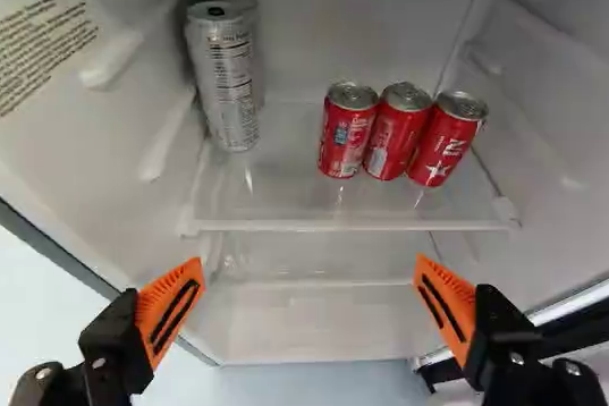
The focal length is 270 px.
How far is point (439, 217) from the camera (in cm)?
32.5
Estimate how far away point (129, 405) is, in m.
0.090
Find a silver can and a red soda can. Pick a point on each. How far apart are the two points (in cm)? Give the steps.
Silver can: at (219, 34), depth ≈ 25.8 cm
Red soda can: at (405, 106), depth ≈ 28.2 cm
Difference across the image ≈ 19.6 cm
Depth difference = 28.2 - 25.8 = 2.4 cm
Distance = sqrt(difference across the image^2 + depth difference^2) = sqrt(19.6^2 + 2.4^2) = 19.7 cm
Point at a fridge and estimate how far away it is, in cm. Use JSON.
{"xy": [67, 106], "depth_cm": 14.6}
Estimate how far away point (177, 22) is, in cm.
27.7
